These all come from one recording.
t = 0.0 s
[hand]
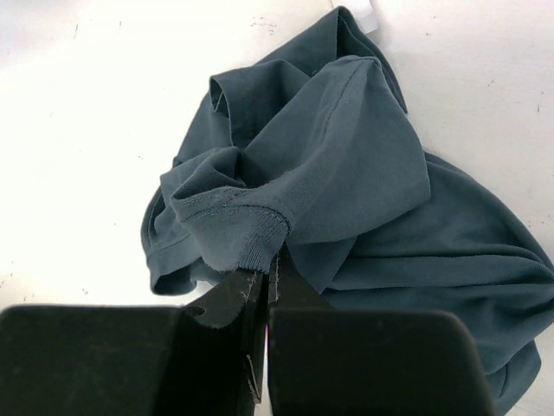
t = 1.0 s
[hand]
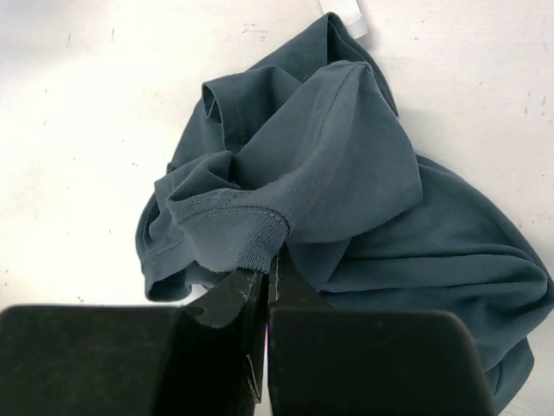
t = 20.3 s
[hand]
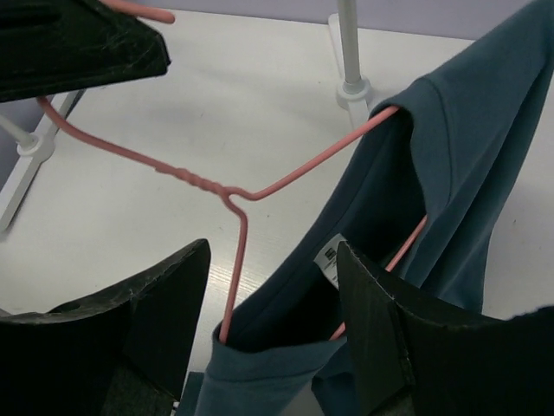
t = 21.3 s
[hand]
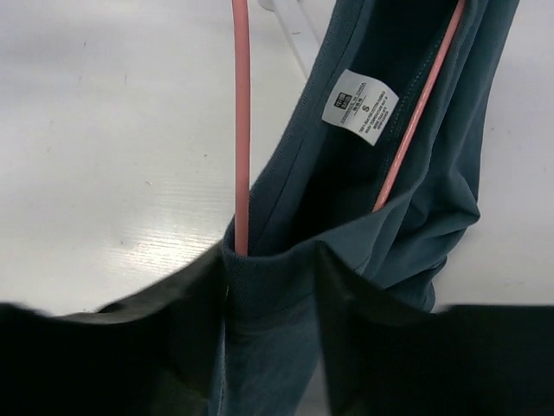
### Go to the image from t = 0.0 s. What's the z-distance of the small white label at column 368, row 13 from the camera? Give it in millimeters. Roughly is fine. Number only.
270

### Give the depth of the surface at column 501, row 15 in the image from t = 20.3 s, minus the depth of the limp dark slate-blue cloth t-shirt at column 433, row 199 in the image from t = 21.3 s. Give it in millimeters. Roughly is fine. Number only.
226

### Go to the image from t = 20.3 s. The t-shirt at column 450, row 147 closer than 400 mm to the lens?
Yes.

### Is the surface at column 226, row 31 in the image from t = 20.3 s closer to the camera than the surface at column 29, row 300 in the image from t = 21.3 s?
No.

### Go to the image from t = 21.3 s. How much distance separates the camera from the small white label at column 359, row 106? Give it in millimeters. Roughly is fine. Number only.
156

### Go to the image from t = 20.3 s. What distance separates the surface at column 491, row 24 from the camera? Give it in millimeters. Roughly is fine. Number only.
559

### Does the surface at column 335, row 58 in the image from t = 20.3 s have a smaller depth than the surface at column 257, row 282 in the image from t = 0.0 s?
No.

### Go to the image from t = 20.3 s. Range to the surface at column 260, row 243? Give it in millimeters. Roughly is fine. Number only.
512

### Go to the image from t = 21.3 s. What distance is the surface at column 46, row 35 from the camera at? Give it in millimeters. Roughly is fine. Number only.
478

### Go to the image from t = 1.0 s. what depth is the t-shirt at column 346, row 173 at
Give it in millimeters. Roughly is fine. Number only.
180

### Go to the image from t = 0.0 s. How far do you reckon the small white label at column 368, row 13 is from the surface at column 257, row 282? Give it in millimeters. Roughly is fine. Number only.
258

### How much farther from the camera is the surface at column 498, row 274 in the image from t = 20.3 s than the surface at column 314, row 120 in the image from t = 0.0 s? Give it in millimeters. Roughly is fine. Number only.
235

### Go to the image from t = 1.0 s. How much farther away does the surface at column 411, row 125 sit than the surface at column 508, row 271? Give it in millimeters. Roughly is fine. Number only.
92

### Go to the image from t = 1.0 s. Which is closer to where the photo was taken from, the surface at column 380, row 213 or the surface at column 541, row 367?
surface at column 380, row 213

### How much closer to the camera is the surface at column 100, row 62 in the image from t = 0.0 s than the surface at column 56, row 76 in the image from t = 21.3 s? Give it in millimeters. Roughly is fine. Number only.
78

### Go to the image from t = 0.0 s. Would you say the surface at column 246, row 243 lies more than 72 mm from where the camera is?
Yes.

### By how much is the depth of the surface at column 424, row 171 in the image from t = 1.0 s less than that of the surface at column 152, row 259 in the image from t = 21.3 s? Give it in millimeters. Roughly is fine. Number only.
155

